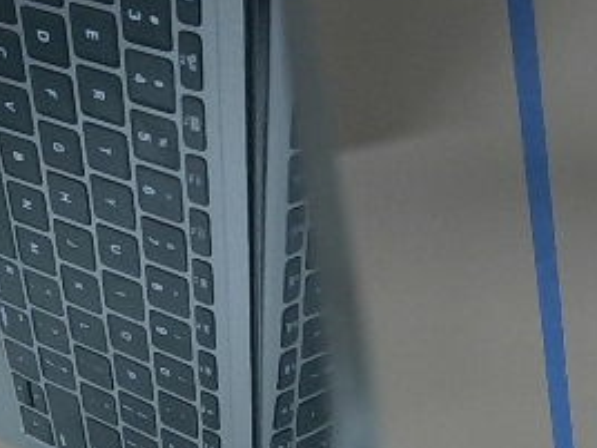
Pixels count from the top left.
(1) How far away does the spot at (174, 79) sit from the point where this was shot?
(A) 168 mm (B) 296 mm
Solution: (B)
(2) which one is more distant the spot at (38, 268) or the spot at (435, 237)
(A) the spot at (38, 268) (B) the spot at (435, 237)
Solution: (B)
(3) Is the spot at (575, 420) more in the foreground than the spot at (375, 21)?
(A) No (B) Yes
Solution: (A)
(4) Estimate the distance between the camera and the spot at (495, 382).
(A) 2079 mm (B) 1055 mm (C) 536 mm (D) 4095 mm
Solution: (C)
(5) how far away is the spot at (564, 440) from the camera in this shot
(A) 556 mm (B) 273 mm
Solution: (A)
(6) Estimate, in the real 3D scene, the distance from the spot at (564, 440) to the spot at (174, 79).
(A) 619 mm (B) 350 mm
Solution: (B)
